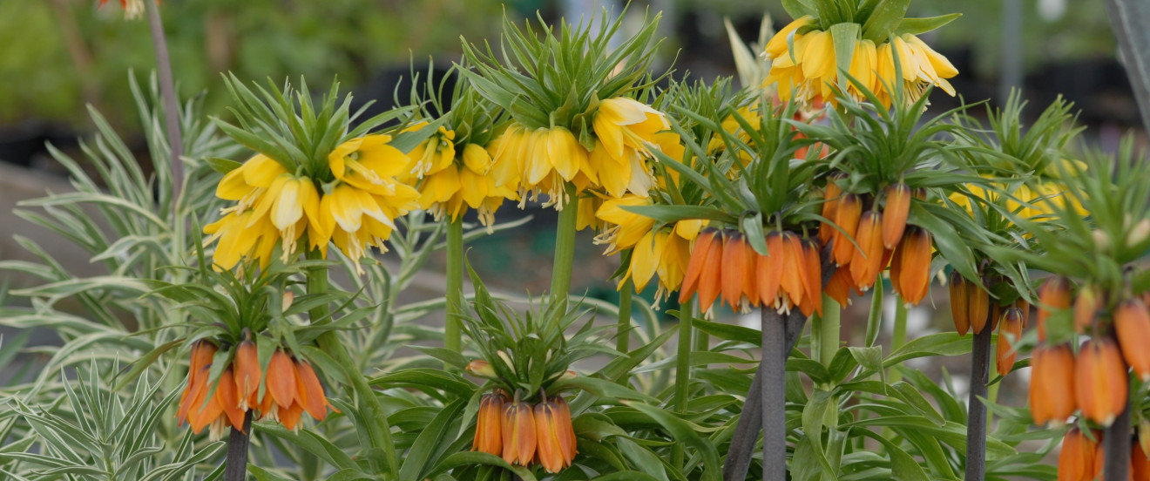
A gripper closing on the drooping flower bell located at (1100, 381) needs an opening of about 2.8 cm.
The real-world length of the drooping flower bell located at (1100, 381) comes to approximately 4.8 cm.
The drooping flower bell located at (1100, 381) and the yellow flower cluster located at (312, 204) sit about 49.3 cm from each other.
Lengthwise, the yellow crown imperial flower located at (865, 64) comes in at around 14.2 cm.
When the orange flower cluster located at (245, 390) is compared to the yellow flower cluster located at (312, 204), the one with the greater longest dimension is the yellow flower cluster.
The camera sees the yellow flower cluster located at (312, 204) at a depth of 104.4 cm.
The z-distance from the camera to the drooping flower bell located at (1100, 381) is 89.3 cm.
